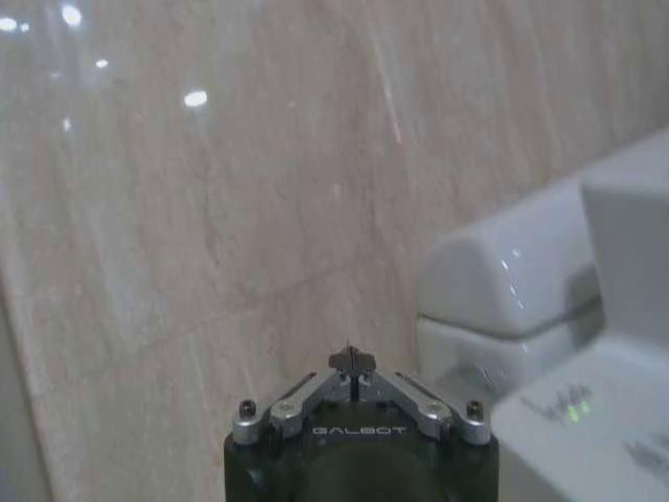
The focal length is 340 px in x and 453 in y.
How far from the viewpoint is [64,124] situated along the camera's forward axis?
0.995ft

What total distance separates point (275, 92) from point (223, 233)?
128 millimetres

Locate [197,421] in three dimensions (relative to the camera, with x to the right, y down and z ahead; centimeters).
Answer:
(-12.1, 11.0, 29.1)

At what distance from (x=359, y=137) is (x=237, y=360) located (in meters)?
0.216

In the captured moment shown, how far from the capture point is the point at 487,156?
0.409 meters

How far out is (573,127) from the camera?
17.31 inches

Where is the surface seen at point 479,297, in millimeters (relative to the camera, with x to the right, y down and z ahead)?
(114, 27, 269)

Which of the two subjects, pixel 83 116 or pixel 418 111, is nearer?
pixel 83 116

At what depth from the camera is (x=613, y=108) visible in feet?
1.495

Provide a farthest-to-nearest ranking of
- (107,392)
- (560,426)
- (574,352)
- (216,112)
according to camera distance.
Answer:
(216,112)
(107,392)
(574,352)
(560,426)

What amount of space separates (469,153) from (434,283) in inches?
5.95

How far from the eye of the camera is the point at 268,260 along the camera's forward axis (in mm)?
328

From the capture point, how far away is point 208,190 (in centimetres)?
32.5

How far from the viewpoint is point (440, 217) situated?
38.3 centimetres

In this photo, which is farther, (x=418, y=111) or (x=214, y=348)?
(x=418, y=111)

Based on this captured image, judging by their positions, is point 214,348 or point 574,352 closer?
point 574,352

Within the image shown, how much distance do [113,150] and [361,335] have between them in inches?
10.52

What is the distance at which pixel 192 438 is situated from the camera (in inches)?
11.34

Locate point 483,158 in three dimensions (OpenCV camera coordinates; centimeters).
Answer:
(17.7, -8.6, 40.8)

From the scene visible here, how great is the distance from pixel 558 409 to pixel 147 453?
30.1 centimetres

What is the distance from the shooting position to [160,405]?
28.6cm

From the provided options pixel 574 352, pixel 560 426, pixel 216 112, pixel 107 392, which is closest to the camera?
pixel 560 426

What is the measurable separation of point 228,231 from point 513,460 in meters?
0.265
